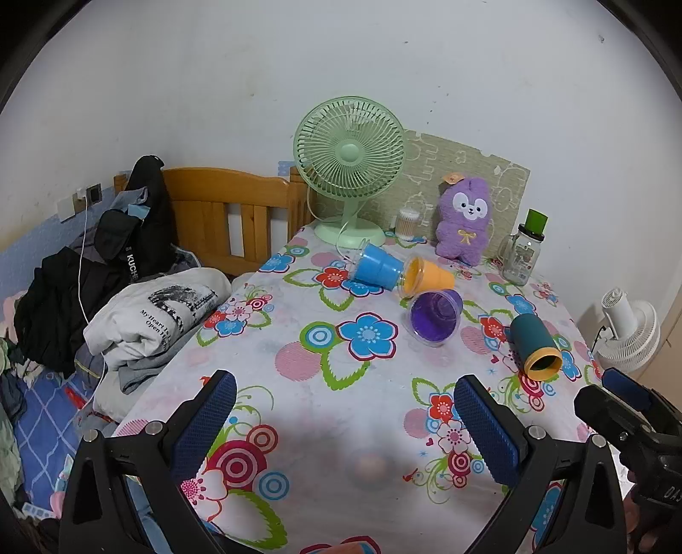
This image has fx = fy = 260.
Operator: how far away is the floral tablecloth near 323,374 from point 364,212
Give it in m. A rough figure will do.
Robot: 0.53 m
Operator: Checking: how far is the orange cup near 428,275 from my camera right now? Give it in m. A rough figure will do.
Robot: 0.41 m
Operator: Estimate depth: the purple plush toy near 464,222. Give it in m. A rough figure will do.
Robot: 0.56 m
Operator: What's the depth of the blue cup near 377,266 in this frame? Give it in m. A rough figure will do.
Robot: 0.43 m
